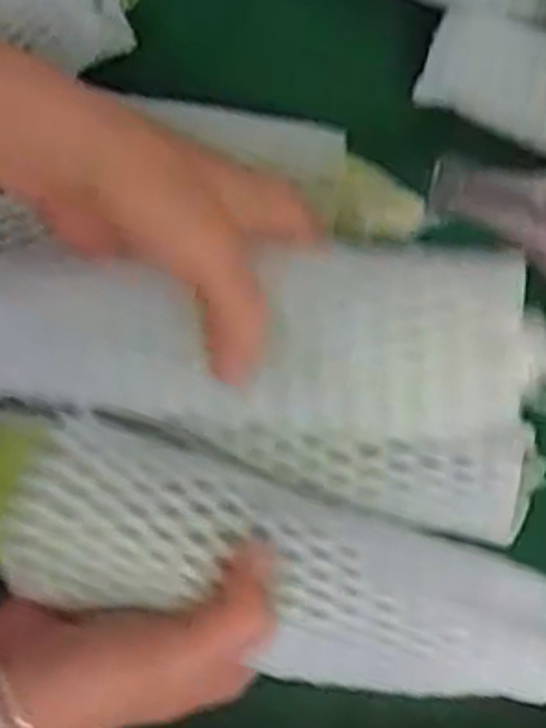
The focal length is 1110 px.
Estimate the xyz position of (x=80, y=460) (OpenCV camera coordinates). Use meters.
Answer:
(-0.069, 0.034, 0.403)

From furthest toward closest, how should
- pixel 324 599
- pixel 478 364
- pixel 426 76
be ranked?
1. pixel 426 76
2. pixel 324 599
3. pixel 478 364

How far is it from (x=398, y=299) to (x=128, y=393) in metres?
0.11

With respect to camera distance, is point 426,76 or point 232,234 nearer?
point 232,234

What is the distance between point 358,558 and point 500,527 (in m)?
0.06

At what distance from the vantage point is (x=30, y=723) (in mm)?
380

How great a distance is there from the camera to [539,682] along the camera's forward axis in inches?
15.61

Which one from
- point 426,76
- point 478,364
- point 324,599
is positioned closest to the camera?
point 478,364

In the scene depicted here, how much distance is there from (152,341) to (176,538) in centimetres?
7.0

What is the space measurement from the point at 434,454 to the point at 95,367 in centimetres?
12.9

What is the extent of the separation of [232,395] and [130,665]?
0.321 ft

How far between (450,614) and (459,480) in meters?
0.05

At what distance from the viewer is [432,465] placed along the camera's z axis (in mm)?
414

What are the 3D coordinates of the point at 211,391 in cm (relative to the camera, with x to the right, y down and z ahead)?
(-2.2, 1.0, 39.8)

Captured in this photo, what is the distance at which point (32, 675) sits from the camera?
38.6 centimetres

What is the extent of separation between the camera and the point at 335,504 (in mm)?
423

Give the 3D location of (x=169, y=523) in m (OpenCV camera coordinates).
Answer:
(-0.036, 0.056, 0.395)

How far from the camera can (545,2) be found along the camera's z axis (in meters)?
0.57

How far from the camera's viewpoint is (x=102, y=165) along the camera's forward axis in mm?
367

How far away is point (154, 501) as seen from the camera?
0.40m

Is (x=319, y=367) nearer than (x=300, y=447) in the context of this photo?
Yes

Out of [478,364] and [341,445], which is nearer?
[478,364]

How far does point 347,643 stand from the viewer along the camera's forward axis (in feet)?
1.31
